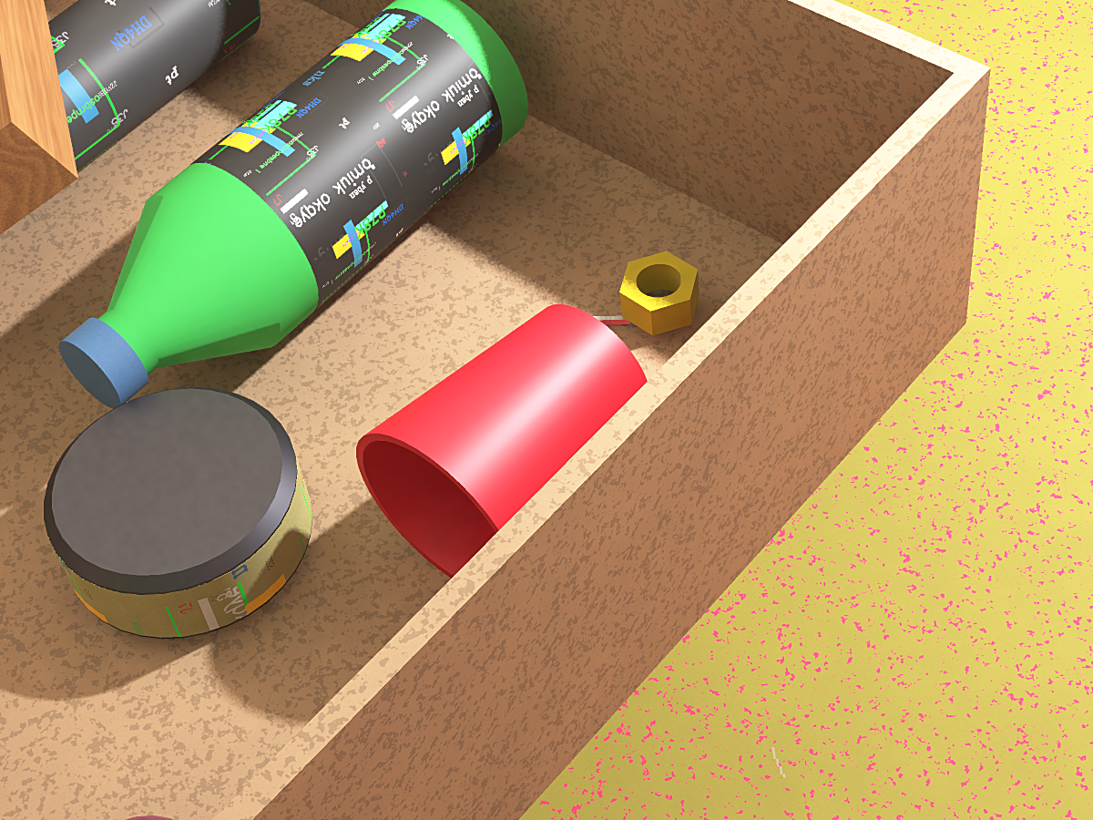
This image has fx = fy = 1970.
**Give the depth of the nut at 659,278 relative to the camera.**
The depth is 720 mm.

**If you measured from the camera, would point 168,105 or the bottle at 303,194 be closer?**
Looks like the bottle at 303,194.

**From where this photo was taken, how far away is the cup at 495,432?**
The cup at 495,432 sits about 611 mm away.

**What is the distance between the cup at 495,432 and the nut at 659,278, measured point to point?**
134 mm or so.

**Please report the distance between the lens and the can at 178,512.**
Roughly 641 mm.

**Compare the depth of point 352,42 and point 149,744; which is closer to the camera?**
I'd say point 149,744.

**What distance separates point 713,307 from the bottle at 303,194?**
About 154 mm, straight-line.

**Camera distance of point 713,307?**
721 mm or so.

